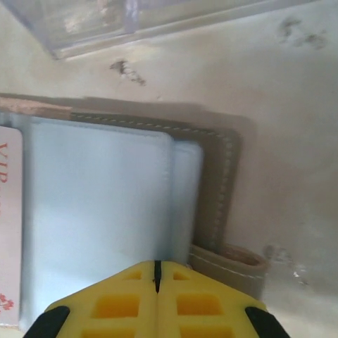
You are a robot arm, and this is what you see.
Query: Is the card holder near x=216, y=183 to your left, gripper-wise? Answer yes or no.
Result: No.
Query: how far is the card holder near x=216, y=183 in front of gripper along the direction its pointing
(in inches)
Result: Estimated 0.6 inches.
